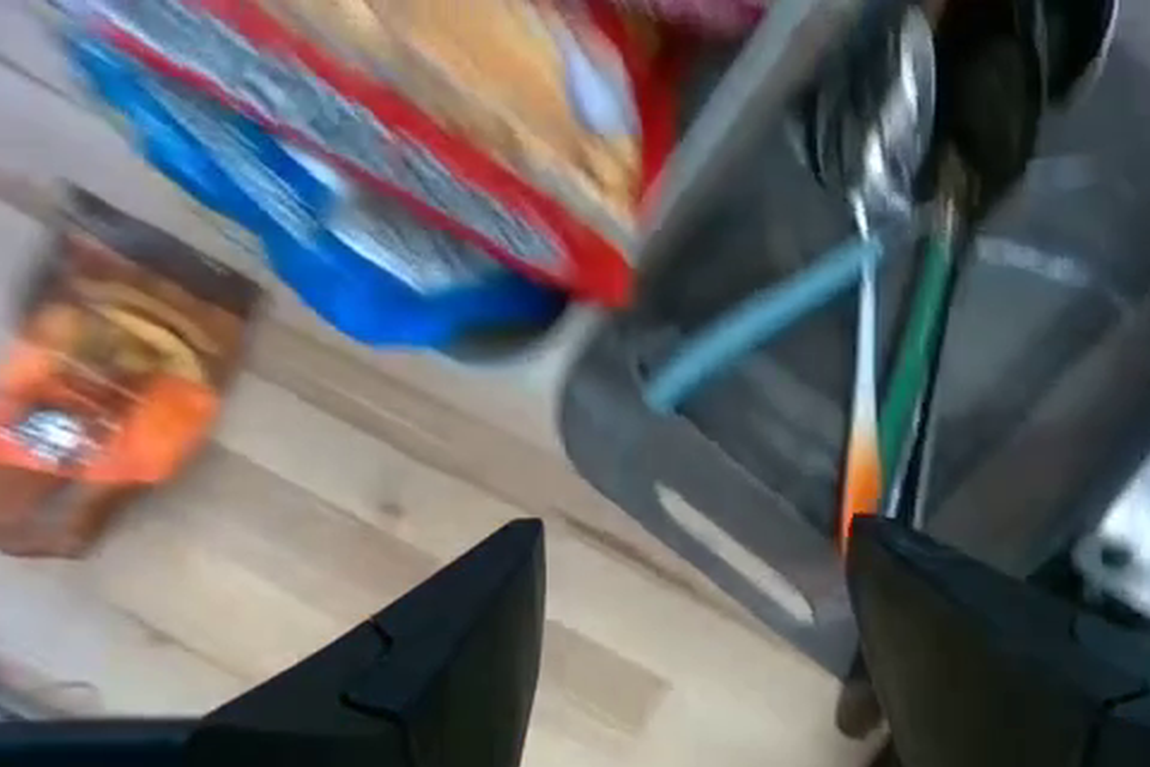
Q: Could you tell me how long the packet at (97, 411) is in the real world?
A: 4.7 inches
Q: How much distance separates the camera from the packet at (97, 411)?
A: 10.5 inches
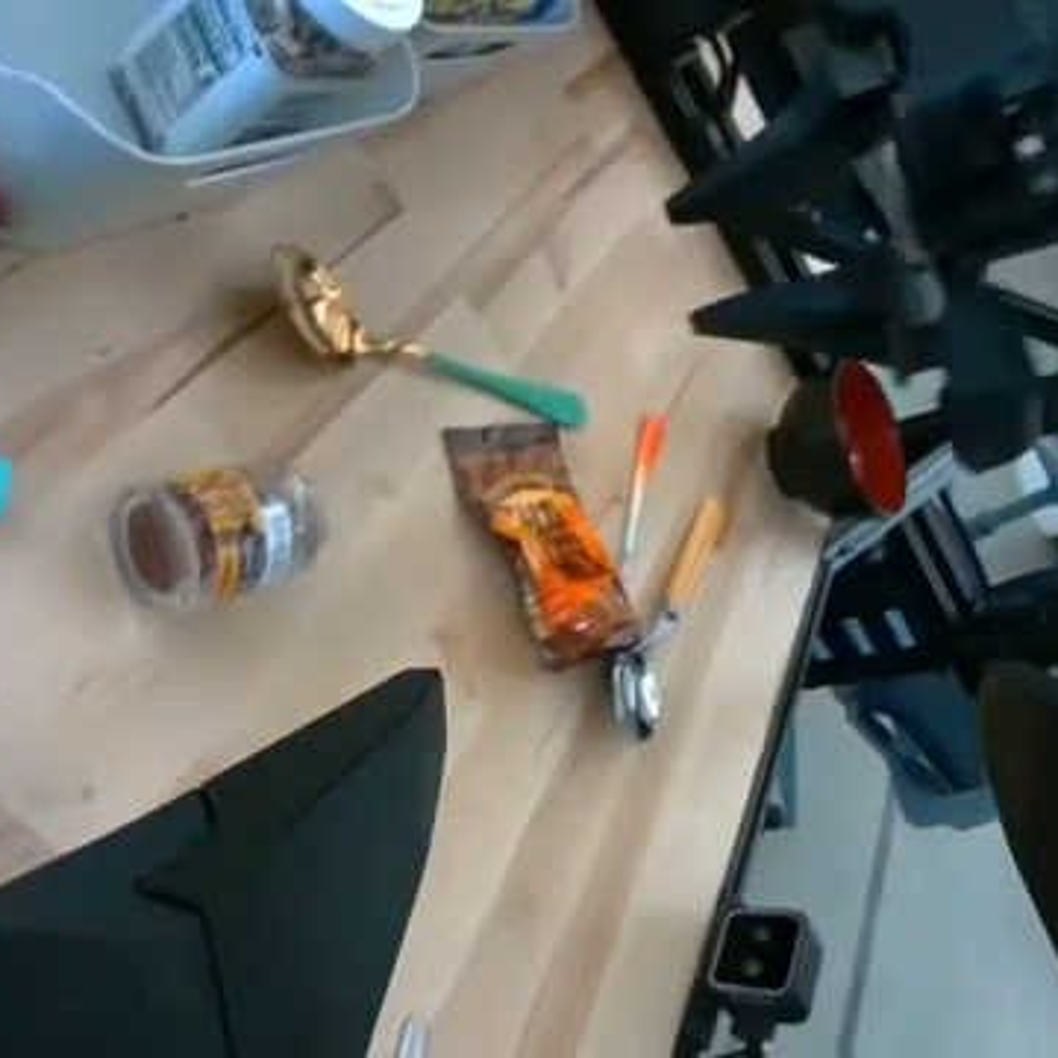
Q: Could you tell me how long the small jar at (221, 530) is in the real world?
A: 2.4 inches
Q: How much distance separates the camera from the snack packet at (515, 489)?
A: 17.5 inches
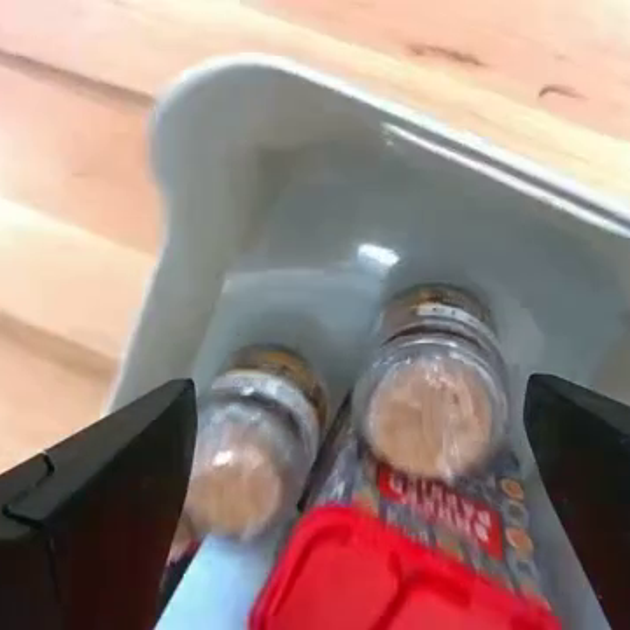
Q: How much distance separates the camera from the spice jar at (431, 391)?
A: 5.3 inches
